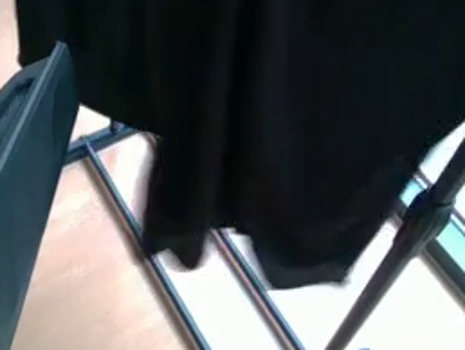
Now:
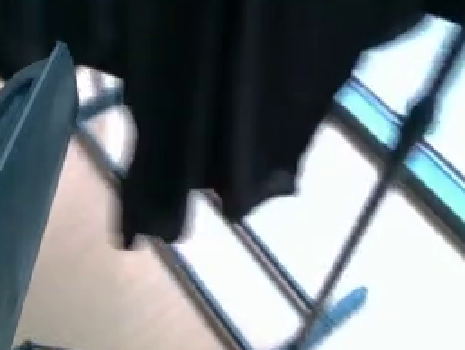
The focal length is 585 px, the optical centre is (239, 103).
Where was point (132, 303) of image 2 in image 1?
[125, 346]
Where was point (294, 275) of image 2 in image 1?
[296, 332]
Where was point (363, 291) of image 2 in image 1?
out of view
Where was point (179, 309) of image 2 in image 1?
out of view
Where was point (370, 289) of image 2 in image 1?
out of view
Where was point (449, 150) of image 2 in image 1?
out of view
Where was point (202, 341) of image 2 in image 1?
out of view
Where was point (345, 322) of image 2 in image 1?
out of view
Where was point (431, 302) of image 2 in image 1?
out of view
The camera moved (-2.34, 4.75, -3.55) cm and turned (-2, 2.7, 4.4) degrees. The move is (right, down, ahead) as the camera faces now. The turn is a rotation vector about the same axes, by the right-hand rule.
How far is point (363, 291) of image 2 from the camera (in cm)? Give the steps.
In image 1: out of view, so can't triangulate
Estimated depth ~ 122.3 cm
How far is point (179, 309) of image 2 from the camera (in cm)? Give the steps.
In image 1: out of view, so can't triangulate
Estimated depth ~ 118.7 cm
